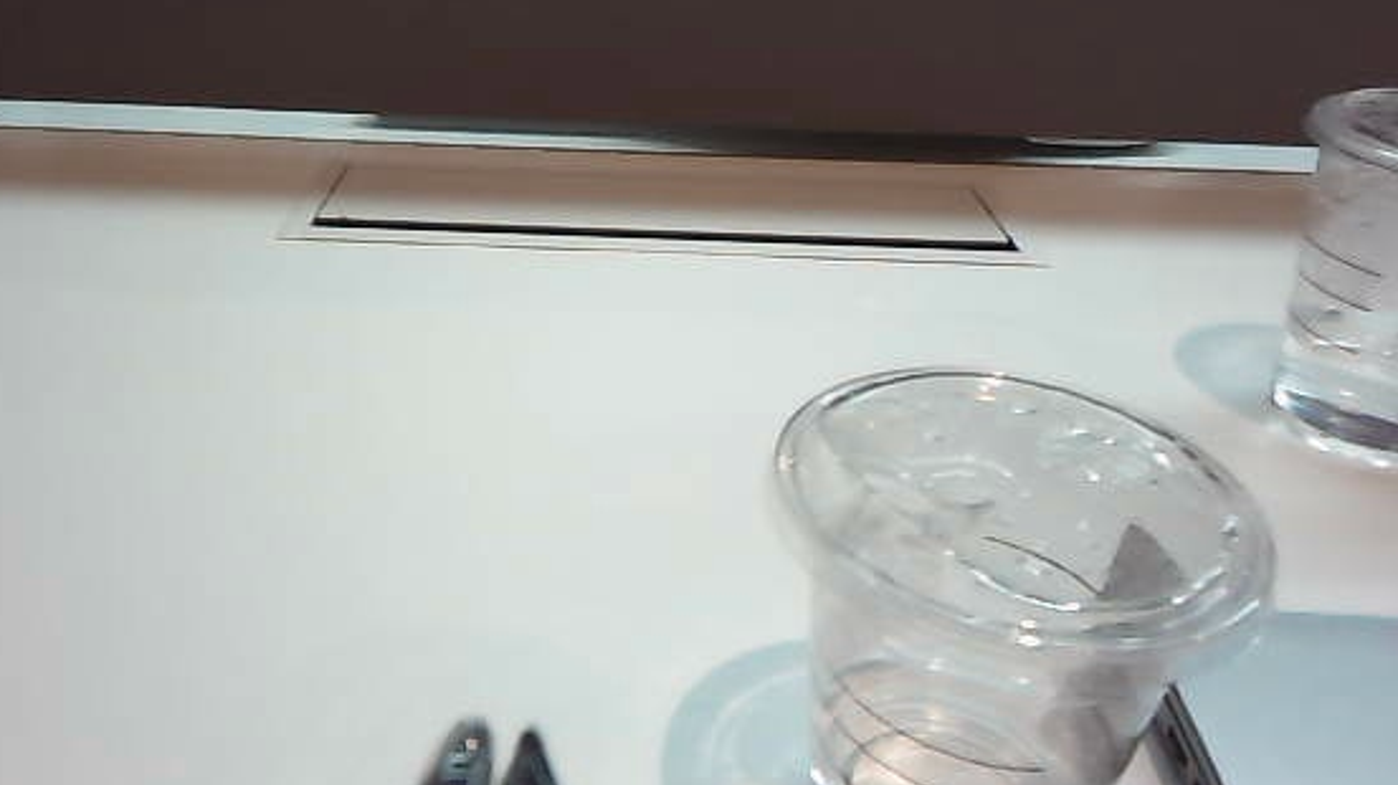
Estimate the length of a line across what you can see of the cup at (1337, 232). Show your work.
Physical size ≈ 13.8 cm
Opposite edges: (1337, 97), (1337, 452)
Apparent size = 452 - 97 = 355 px
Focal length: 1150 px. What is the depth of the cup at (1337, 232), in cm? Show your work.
Depth = focal length · physical size / apparent size = 1150 · 13.8 / 355 = 44.7 cm
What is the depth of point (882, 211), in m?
0.69
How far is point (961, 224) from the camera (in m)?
0.67
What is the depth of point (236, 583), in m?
0.38
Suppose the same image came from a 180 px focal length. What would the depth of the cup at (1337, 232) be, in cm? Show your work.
Depth = focal length · physical size / apparent size = 180 · 13.8 / 355 = 7.0 cm
